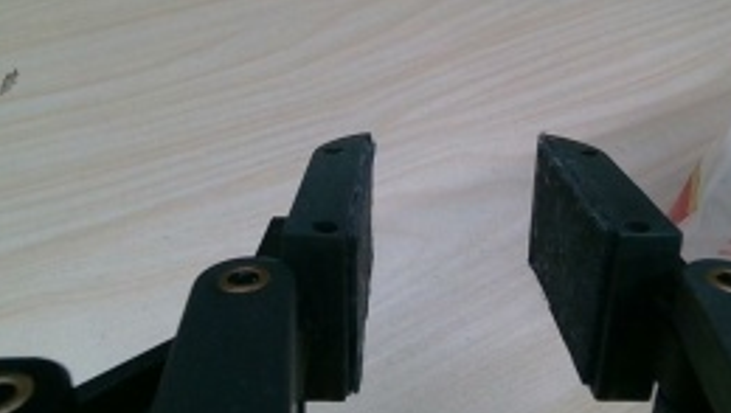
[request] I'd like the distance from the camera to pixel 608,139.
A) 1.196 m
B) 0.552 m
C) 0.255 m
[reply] C
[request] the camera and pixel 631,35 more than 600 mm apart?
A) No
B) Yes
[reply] A
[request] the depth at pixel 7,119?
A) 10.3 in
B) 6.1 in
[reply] A
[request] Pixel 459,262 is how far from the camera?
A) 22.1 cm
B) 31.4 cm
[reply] A
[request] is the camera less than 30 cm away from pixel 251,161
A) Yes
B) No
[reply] A
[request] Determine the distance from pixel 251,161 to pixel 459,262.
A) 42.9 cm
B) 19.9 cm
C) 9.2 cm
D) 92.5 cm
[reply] C
